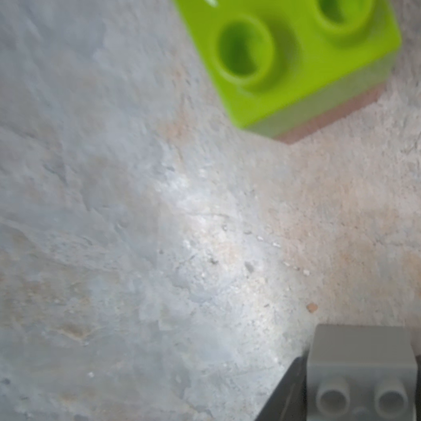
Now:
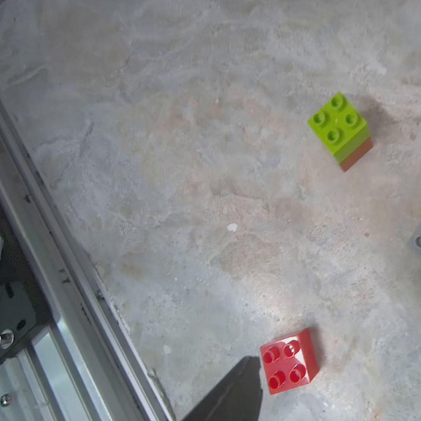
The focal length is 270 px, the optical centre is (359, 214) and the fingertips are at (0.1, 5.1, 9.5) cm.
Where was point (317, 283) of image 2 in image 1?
[182, 375]
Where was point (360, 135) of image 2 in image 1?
[362, 77]
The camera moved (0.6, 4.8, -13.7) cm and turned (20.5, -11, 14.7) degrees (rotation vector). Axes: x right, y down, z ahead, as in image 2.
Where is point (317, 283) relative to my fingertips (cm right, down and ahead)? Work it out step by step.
Same point in image 1: (182, 375)
Lens distortion: small
With the camera's turn undone = (182, 375) rotated by (-20.5, 11, -14.7) degrees = (268, 570)
Disparity in y = 570 - 283 = 287 px
Pixels from centre = 570 - 214 = 356 px
Depth = (focal length * move down - pixels from centre * move ahead) / disparity = (270 * 4.8 - 356 * (-13.7)) / 287 = (1296 - (-4877.2)) / 287 = 6173.2 / 287 = 21.5 cm
Right of the camera ~ -3.3 cm
Down from the camera ~ 5.1 cm
From the fingertips = (right, down, depth) - fingertips = (-3.3, 5.1, 21.5) - (0.1, 5.1, 9.5) = (-3.4, 0.0, 12.0) cm
Between the fingers? no
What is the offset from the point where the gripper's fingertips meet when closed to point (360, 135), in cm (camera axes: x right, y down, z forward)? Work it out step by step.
Same point in image 1: (362, 77)
Lens distortion: small
With the camera's turn undone = (362, 77) rotated by (-20.5, 11, -14.7) degrees = (391, 179)
Disparity in y = 179 - 135 = 44 px
Pixels from centre = 179 - 214 = -35 px
Depth = (focal length * move down - pixels from centre * move ahead) / disparity = (270 * 4.8 - (-35) * (-13.7)) / 44 = (1296 - 479.5) / 44 = 816.5 / 44 = 18.6 cm
Right of the camera ~ 0.1 cm
Down from the camera ~ -5.1 cm
From the fingertips = (right, down, depth) - fingertips = (0.1, -5.1, 18.6) - (0.1, 5.1, 9.5) = (0.0, -10.2, 9.1) cm
Between the fingers? no
